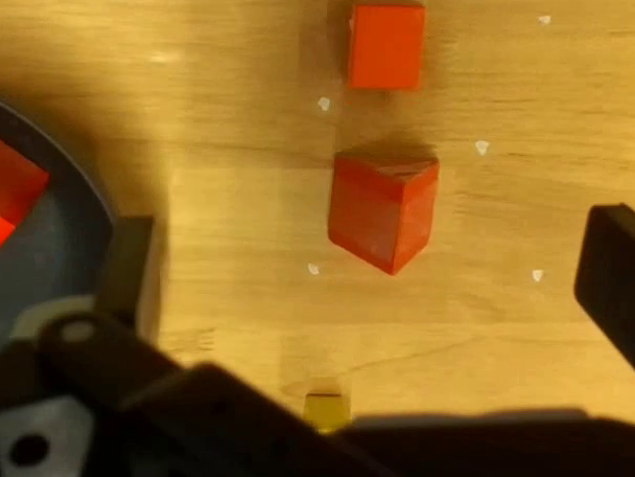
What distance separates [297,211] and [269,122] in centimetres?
4.2

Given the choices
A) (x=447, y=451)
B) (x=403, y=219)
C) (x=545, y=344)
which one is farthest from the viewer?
(x=545, y=344)

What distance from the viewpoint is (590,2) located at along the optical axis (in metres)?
0.324

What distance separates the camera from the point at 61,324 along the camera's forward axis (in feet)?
0.360

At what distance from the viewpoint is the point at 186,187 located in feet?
1.114

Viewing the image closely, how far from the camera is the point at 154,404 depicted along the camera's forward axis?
0.088 meters

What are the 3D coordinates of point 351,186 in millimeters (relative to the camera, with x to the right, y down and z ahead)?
(14, -22, 326)

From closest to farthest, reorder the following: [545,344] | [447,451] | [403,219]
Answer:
[447,451], [403,219], [545,344]

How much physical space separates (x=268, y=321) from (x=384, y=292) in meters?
0.056

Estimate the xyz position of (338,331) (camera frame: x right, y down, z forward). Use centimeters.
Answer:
(1.0, 4.4, 36.4)

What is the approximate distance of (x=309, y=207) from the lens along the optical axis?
345mm

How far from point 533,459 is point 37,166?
0.275m

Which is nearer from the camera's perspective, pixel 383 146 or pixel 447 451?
pixel 447 451

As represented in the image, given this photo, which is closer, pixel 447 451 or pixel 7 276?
pixel 447 451

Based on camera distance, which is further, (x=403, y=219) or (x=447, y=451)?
(x=403, y=219)

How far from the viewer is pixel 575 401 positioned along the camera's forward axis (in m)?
0.381

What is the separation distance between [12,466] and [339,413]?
283mm

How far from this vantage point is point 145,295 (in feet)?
0.416

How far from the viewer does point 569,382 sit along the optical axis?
37.8 cm

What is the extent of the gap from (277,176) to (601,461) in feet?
0.857

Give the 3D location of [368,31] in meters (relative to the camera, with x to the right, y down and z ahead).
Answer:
(0.020, -0.082, 0.305)

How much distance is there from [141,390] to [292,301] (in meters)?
0.265

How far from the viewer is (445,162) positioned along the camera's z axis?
1.120 ft
